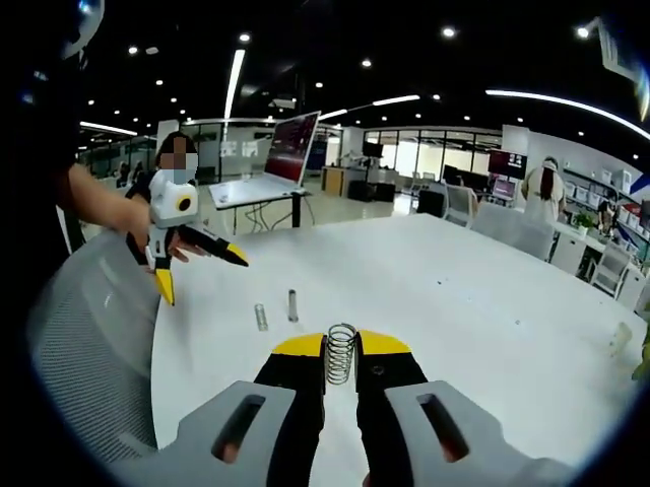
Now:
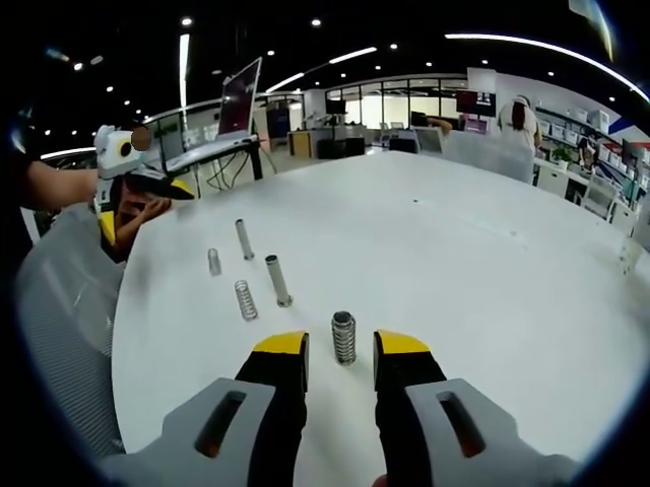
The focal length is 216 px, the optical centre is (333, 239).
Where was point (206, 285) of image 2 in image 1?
[253, 339]
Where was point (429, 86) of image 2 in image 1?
[464, 139]
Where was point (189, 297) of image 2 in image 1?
[237, 347]
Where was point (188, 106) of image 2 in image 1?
[231, 118]
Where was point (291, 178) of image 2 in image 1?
[329, 233]
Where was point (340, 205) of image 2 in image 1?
[374, 279]
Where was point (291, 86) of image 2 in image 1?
[333, 121]
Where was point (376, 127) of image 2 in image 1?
[408, 175]
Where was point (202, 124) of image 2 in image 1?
[241, 139]
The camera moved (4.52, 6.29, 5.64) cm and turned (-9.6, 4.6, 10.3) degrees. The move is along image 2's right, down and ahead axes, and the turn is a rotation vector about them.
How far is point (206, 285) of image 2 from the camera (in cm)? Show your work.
Same point in image 1: (253, 339)
Lens distortion: too large to triangulate
Estimated depth: about 23.7 cm
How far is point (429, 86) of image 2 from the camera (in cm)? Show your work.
Same point in image 1: (464, 139)
Lens distortion: too large to triangulate
Estimated depth: about 417.4 cm
